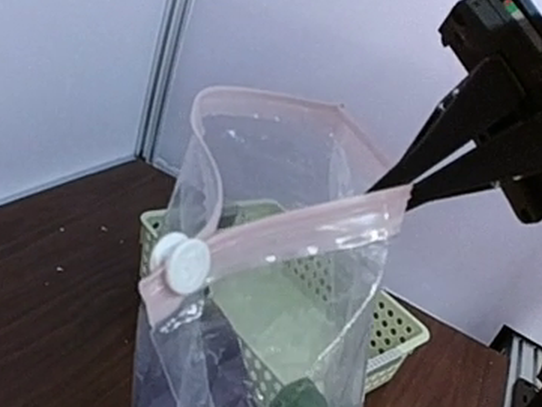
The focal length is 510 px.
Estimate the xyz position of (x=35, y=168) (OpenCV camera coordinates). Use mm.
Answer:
(-354, -55, 703)

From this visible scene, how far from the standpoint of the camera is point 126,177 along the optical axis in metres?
0.806

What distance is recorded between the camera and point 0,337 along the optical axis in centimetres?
43.6

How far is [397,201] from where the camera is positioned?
0.159 m

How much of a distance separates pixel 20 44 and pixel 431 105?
0.569 metres

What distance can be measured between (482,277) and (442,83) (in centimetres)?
29.5

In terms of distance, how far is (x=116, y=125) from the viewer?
32.89 inches

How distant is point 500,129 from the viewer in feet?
0.576

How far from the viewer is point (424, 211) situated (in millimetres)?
732

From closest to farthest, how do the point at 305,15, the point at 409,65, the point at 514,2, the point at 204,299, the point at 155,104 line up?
the point at 204,299 < the point at 514,2 < the point at 409,65 < the point at 305,15 < the point at 155,104

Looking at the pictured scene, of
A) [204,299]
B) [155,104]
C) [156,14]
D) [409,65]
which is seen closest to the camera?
[204,299]

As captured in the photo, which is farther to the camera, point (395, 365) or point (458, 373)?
point (458, 373)

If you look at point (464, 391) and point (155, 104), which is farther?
point (155, 104)

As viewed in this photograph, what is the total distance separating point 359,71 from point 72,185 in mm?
466

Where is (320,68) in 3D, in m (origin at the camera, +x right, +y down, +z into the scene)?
(0.076, -0.205, 0.749)

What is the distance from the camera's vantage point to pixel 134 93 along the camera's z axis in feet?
2.760

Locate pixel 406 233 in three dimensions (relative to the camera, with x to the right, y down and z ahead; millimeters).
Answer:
(207, 45, 754)

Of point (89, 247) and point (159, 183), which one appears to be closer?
point (89, 247)

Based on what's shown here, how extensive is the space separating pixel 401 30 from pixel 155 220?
0.431 meters

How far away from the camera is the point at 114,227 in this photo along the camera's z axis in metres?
0.673

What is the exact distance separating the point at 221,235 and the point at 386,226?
2.03 inches

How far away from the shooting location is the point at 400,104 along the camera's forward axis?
27.92 inches

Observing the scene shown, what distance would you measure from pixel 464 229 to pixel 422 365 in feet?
0.734
